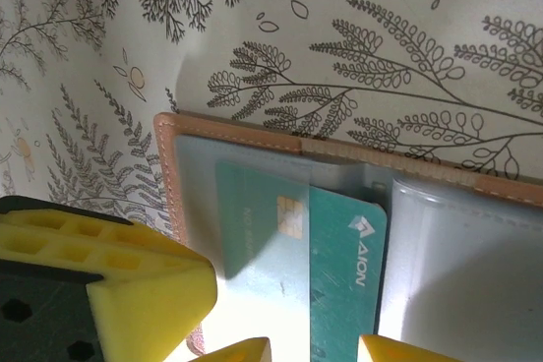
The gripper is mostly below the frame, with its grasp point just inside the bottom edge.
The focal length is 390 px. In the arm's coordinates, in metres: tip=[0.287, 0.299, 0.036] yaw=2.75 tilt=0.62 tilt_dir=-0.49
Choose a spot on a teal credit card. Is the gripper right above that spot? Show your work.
Teal credit card: pixel (347, 297)
Where the gripper would land: (349, 318)
Error right in the picture ~ -0.001 m
Error up in the picture ~ 0.007 m
Picture right, in the arm's axes = (cos(yaw), sin(yaw)) = (cos(2.75), sin(2.75)) = (-0.924, 0.382)
Picture up, in the arm's axes = (-sin(yaw), cos(yaw)) = (-0.382, -0.924)
Move = error right * picture right + error up * picture up = -0.001 * (-0.924, 0.382) + 0.007 * (-0.382, -0.924) = (-0.002, -0.007) m
Goal = tip + move = (0.287, 0.299) + (-0.002, -0.007) = (0.285, 0.292) m
Distance to move = sqrt((-0.002)**2 + (-0.007)**2) = 0.007 m
Lined up (within 0.02 m)? 0.007 < 0.02, so yes
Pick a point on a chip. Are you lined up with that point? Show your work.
Chip: pixel (290, 218)
Where the gripper would land: (349, 318)
Error right in the picture ~ -0.018 m
Error up in the picture ~ 0.027 m
Picture right, in the arm's axes = (cos(yaw), sin(yaw)) = (cos(2.75), sin(2.75)) = (-0.924, 0.382)
Picture up, in the arm's axes = (-sin(yaw), cos(yaw)) = (-0.382, -0.924)
Move = error right * picture right + error up * picture up = -0.018 * (-0.924, 0.382) + 0.027 * (-0.382, -0.924) = (0.006, -0.032) m
Goal = tip + move = (0.287, 0.299) + (0.006, -0.032) = (0.293, 0.267) m
Distance to move = sqrt(0.006**2 + (-0.032)**2) = 0.033 m
Lined up (within 0.02 m)? 0.033 >= 0.02, so no
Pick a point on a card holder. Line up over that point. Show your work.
Card holder: pixel (505, 307)
Where the gripper would land: (349, 318)
Error right in the picture ~ 0.036 m
Error up in the picture ~ 0.017 m
Picture right, in the arm's axes = (cos(yaw), sin(yaw)) = (cos(2.75), sin(2.75)) = (-0.924, 0.382)
Picture up, in the arm's axes = (-sin(yaw), cos(yaw)) = (-0.382, -0.924)
Move = error right * picture right + error up * picture up = 0.036 * (-0.924, 0.382) + 0.017 * (-0.382, -0.924) = (-0.040, -0.002) m
Goal = tip + move = (0.287, 0.299) + (-0.040, -0.002) = (0.247, 0.297) m
Distance to move = sqrt((-0.040)**2 + (-0.002)**2) = 0.040 m
Lined up before moving (within 0.02 m)? 0.040 >= 0.02, so no
